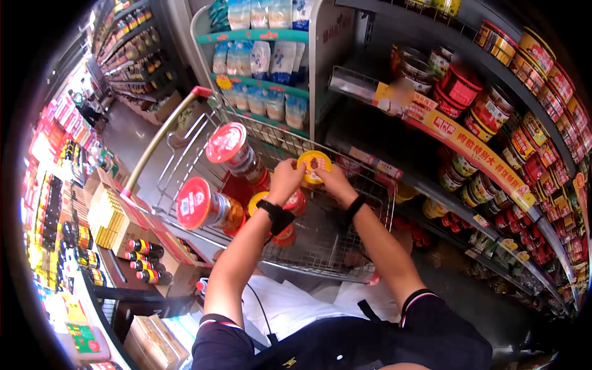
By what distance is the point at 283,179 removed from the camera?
44.7 cm

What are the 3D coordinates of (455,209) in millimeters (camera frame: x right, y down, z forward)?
(569, 62, 613)

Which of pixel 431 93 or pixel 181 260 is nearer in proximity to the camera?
pixel 431 93

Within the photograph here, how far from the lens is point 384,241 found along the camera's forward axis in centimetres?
40.5

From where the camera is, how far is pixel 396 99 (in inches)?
16.63

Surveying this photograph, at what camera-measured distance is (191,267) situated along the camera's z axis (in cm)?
81.8

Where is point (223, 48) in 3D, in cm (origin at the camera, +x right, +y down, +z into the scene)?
(-41.5, -66.8, 60.2)

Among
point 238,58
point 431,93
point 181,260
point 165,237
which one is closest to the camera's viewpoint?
point 431,93

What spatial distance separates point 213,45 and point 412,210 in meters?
1.31

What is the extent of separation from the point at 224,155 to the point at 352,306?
0.62 m

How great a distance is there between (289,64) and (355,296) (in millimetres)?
848

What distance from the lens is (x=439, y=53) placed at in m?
0.33

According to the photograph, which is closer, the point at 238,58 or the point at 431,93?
the point at 431,93

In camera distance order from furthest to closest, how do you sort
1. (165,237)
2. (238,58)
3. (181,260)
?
(165,237) > (181,260) > (238,58)

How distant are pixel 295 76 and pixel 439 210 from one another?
0.79 metres

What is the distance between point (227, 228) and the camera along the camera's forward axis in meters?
0.52

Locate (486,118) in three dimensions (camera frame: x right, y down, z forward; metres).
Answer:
(0.441, -0.192, 0.303)

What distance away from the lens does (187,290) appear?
836 mm

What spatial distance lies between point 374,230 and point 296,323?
390 millimetres

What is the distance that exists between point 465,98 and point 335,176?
0.41 m

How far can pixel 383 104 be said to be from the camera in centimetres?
44.4

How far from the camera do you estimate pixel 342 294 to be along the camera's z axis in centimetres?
61.9

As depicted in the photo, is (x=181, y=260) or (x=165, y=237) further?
(x=165, y=237)
